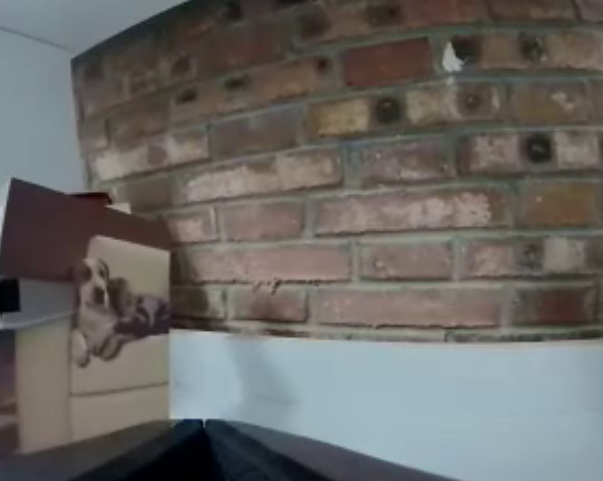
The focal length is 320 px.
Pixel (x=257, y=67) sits 40.3 cm from the camera.
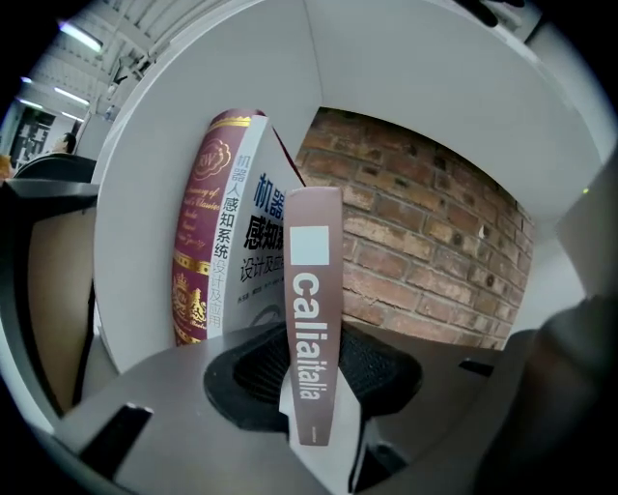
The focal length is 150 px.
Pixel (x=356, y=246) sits 30.9 cm from the camera.
